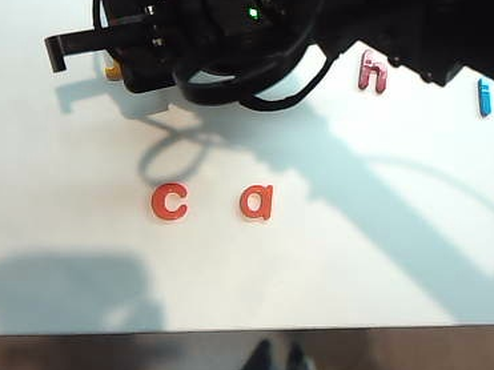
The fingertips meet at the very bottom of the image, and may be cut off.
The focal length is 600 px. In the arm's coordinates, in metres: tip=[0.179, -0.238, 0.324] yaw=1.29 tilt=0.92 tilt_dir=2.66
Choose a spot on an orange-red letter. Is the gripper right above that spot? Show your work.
Orange-red letter: at (161, 210)
Where the gripper would land: (170, 364)
Error right in the image ≈ -0.029 m
Error up in the image ≈ 0.093 m
Image right, in the arm's axes = (cos(yaw), sin(yaw)) = (cos(1.29), sin(1.29)) = (0.277, 0.961)
Image up, in the arm's axes = (-sin(yaw), cos(yaw)) = (-0.961, 0.277)
Move = error right × image right + error up × image up = -0.029 × (0.277, 0.961) + 0.093 × (-0.961, 0.277) = (-0.097, -0.002) m
Goal = tip + move = (0.179, -0.238) + (-0.097, -0.002) = (0.082, -0.240) m
Length of the move = √((-0.097)² + (-0.002)²) = 0.097 m
Lined up (within 0.02 m)? 0.097 ≥ 0.02, so no
